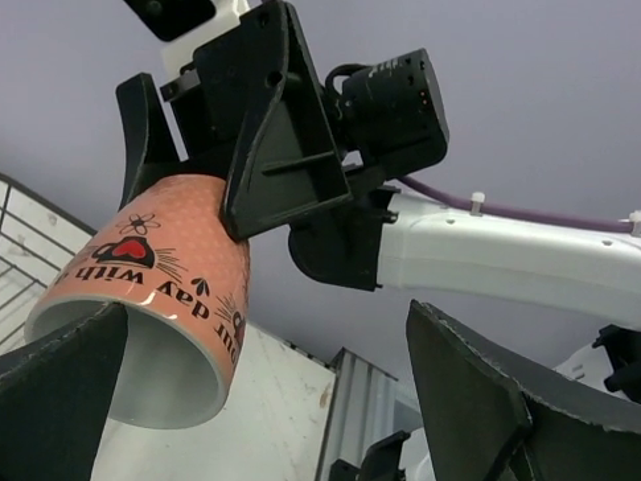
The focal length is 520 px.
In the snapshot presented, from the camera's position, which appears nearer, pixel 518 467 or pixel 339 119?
pixel 518 467

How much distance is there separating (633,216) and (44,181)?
731 millimetres

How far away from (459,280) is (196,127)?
7.65 inches

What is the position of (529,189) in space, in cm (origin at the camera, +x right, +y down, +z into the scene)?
(24.7, -6.0, 62.6)

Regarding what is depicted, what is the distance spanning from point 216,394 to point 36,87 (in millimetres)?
666

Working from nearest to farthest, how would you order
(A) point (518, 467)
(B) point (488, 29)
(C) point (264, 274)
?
(A) point (518, 467)
(B) point (488, 29)
(C) point (264, 274)

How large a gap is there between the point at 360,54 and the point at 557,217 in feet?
1.062

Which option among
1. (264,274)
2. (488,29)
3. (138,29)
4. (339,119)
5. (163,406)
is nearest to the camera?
(163,406)

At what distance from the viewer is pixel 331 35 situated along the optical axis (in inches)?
22.66

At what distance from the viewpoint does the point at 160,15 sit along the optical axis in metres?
0.279

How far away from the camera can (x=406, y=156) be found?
1.082ft

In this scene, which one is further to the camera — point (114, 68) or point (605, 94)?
point (114, 68)

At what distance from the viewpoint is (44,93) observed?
0.678 metres

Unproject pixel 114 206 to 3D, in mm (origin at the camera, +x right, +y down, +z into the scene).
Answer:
(-303, -50, 742)

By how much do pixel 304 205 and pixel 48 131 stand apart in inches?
24.15

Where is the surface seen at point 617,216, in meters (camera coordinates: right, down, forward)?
(0.351, -0.029, 0.627)

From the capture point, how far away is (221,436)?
561mm

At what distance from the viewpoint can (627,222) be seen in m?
0.333

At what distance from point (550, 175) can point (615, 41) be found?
0.149 metres

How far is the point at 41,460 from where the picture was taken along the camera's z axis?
0.098 metres

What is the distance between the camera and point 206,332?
5.93 inches

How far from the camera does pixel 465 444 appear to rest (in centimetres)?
10.7
